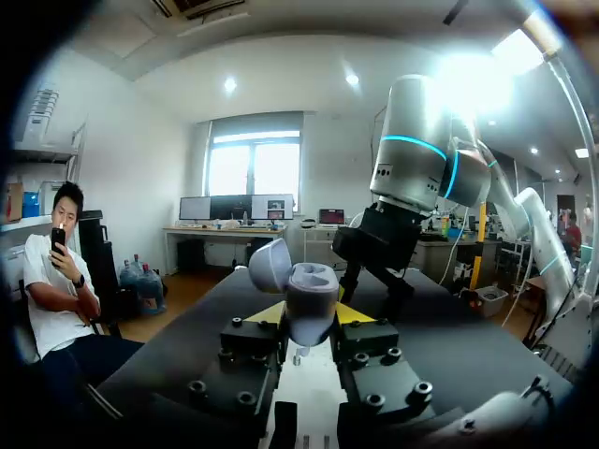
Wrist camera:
what is distance of the spot at pixel (261,96) to the camera
(in metres) Return JSON.
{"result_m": 2.3}
Depth estimate for the spot at pixel (350,115), please. (in metres) Return JSON.
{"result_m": 2.7}
Answer this for the image: the spot at pixel (460,220) closer to the camera than the spot at pixel (473,255)? Return JSON.
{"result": false}
Tell me which of the spot at pixel (165,301) and the spot at pixel (222,181) sits nearer to the lens. Return JSON.
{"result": "spot at pixel (165,301)"}
distance camera the spot at pixel (174,230)
(in metres) Return JSON.
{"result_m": 2.2}
how far the spot at pixel (174,230) from the spot at pixel (473,255)
(in metres) Return JSON.
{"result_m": 3.4}
